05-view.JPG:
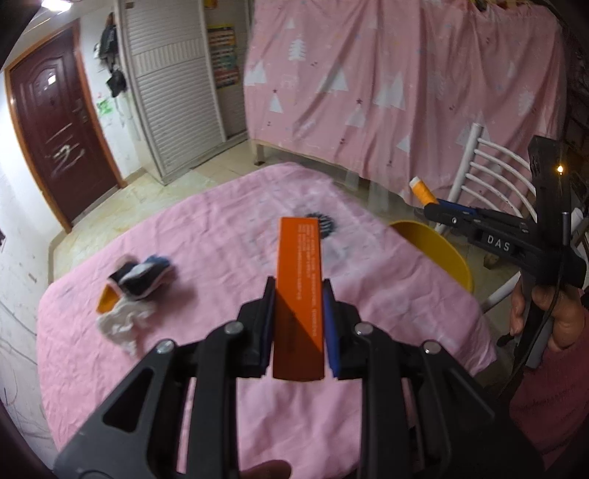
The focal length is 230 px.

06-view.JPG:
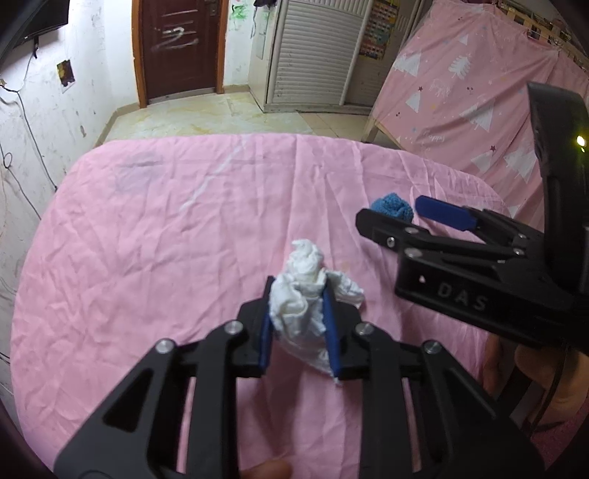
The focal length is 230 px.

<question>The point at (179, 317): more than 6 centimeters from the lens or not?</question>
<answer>Yes</answer>
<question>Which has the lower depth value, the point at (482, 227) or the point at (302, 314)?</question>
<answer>The point at (302, 314), I think.</answer>
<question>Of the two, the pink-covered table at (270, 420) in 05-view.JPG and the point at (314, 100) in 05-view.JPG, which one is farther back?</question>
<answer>Looks like the point at (314, 100) in 05-view.JPG.</answer>
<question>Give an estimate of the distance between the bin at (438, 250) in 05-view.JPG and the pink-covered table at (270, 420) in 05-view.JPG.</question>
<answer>Straight line: 44.6 centimeters.</answer>
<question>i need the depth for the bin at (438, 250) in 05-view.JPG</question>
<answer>It's 41.9 centimeters away.</answer>
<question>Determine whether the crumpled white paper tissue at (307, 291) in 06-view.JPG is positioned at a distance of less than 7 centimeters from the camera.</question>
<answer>No</answer>
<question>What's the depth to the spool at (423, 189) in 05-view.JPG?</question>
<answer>It's roughly 21.1 centimeters from the lens.</answer>
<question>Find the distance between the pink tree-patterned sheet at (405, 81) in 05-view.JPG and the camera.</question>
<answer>The camera is 88.1 centimeters from the pink tree-patterned sheet at (405, 81) in 05-view.JPG.</answer>
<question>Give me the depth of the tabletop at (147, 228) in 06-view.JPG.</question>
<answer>It's about 13.0 centimeters away.</answer>
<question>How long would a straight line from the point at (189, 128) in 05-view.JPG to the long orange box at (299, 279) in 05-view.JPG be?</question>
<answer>My estimate is 212.1 centimeters.</answer>
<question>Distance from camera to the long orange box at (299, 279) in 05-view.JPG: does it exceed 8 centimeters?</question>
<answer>Yes</answer>
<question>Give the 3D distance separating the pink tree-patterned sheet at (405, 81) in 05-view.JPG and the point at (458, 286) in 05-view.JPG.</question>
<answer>The distance is about 113.7 centimeters.</answer>
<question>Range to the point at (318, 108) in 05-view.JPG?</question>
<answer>The depth is 124.9 centimeters.</answer>
